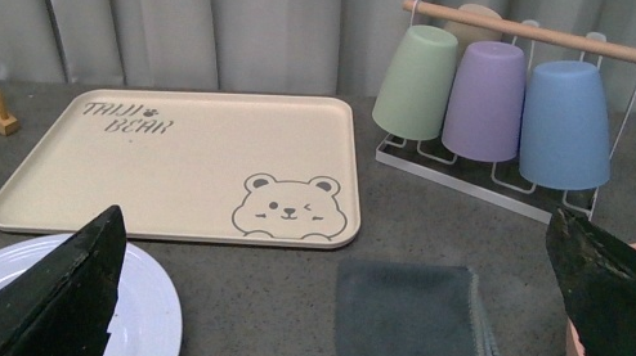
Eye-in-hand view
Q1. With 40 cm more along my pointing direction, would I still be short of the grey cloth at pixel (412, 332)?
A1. no

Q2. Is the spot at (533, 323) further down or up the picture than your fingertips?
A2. down

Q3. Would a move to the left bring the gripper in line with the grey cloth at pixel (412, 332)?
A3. no

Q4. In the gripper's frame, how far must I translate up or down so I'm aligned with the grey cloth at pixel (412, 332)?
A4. down 28.6 cm

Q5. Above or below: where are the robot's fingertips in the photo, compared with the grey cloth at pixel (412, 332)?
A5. above

